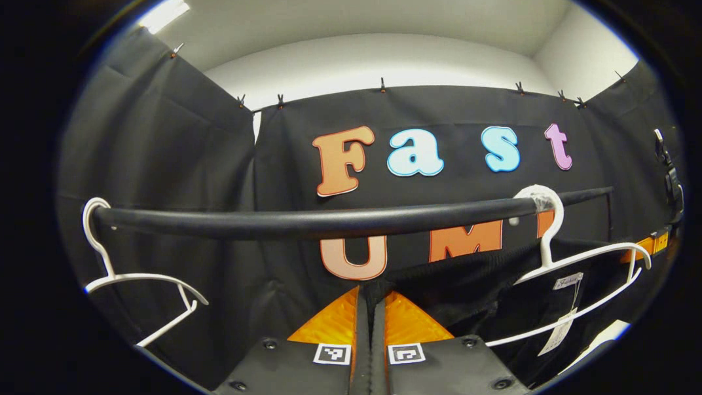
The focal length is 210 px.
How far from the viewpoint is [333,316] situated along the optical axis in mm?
102

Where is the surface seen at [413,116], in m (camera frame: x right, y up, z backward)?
(0.293, 0.435, -0.907)

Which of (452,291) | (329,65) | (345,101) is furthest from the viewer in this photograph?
(329,65)

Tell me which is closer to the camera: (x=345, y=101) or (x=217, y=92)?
(x=217, y=92)

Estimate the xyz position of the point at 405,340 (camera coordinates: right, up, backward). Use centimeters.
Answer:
(2.3, -7.6, -7.5)

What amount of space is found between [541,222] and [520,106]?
644 millimetres

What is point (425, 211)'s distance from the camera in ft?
0.397

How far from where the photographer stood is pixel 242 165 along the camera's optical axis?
34.21 inches

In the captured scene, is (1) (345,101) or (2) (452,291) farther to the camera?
(1) (345,101)

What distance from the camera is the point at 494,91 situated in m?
0.778

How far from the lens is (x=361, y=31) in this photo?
1.547 m

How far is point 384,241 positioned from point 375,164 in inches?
13.94

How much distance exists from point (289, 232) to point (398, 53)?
195.3cm

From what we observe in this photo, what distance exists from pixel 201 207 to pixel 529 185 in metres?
1.256

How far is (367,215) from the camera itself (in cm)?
11.7

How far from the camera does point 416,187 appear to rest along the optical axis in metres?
0.796

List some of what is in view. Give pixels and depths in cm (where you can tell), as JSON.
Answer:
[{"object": "black rail", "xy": [318, 221], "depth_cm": 11.3}, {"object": "paper tag", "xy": [557, 335]}, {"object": "black knit garment", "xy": [462, 280], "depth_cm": 13.6}, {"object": "empty white hanger", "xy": [141, 276]}]

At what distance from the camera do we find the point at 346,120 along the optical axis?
958 millimetres
